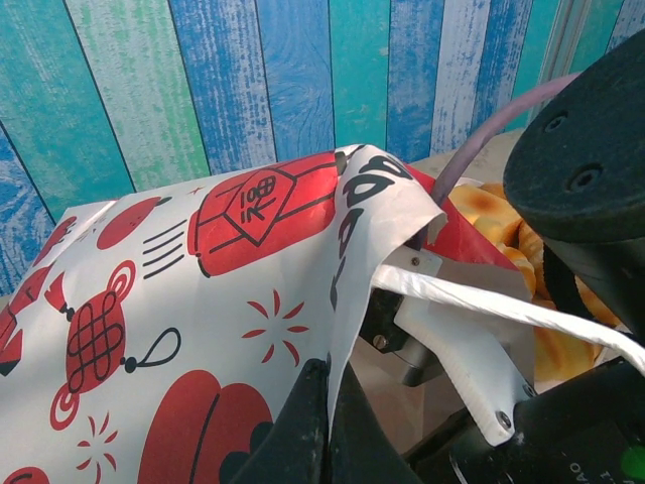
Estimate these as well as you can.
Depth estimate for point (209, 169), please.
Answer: It's roughly 0.518 m from the lens.
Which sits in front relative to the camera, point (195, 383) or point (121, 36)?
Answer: The closer one is point (195, 383).
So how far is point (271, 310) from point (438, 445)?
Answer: approx 0.072 m
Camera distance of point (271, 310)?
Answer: It's roughly 0.124 m from the lens.
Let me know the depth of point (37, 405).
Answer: It's roughly 0.151 m from the lens.
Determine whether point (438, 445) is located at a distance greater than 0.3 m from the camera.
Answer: Nope.
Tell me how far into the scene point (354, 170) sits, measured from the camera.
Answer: I'd say 0.116 m.
